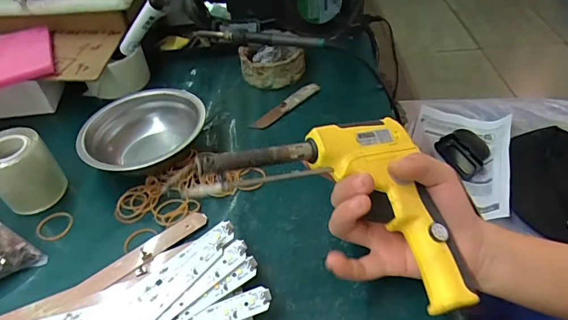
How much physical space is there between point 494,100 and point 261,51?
2.509 ft

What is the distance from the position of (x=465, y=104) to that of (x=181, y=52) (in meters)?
0.78

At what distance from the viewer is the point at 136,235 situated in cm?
37.6

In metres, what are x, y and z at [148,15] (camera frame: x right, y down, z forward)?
(-0.165, -0.176, 0.497)

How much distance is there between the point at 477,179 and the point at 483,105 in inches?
11.02

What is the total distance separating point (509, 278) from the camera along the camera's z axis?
0.31 meters

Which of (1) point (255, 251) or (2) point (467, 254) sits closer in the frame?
(2) point (467, 254)

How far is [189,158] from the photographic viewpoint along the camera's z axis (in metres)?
0.44

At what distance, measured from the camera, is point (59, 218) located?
39.9cm

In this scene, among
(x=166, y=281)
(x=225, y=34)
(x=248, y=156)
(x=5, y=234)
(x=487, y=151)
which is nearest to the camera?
(x=248, y=156)

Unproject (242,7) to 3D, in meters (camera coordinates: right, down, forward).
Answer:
(-0.070, -0.256, 0.686)

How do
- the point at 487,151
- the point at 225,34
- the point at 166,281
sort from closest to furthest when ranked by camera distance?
the point at 166,281 < the point at 225,34 < the point at 487,151

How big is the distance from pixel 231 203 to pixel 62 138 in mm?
287

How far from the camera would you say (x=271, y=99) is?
0.52m

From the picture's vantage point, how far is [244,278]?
0.31 m

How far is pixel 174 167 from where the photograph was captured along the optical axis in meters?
0.43

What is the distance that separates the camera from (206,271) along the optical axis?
31.2cm

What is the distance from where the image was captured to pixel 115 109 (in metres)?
0.46

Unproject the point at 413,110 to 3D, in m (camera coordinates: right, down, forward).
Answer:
(0.321, -0.123, 1.016)

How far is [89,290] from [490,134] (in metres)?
0.92

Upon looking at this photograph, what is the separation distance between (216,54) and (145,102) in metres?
0.17

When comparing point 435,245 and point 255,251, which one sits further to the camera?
point 255,251

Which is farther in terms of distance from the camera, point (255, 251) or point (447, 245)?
point (255, 251)
